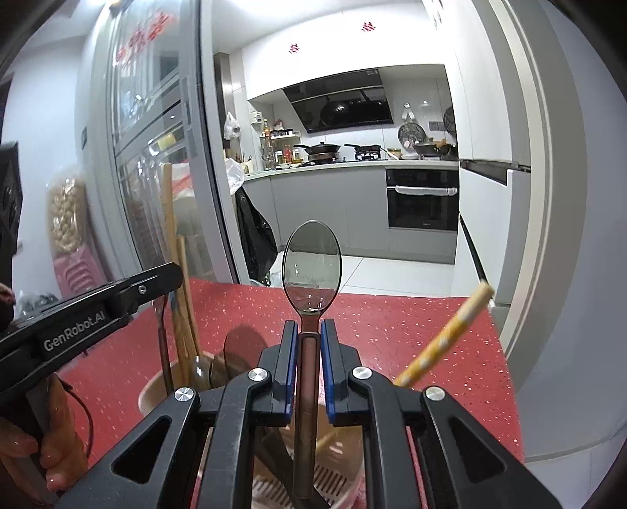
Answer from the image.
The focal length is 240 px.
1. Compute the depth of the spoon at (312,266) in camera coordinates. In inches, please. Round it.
5 inches
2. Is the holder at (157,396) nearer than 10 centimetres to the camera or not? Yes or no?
No
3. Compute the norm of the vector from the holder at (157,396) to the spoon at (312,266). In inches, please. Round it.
6 inches
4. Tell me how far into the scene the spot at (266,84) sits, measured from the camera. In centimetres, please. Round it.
177 centimetres
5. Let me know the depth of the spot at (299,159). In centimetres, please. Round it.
231 centimetres
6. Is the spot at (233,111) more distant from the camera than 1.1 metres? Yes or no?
Yes
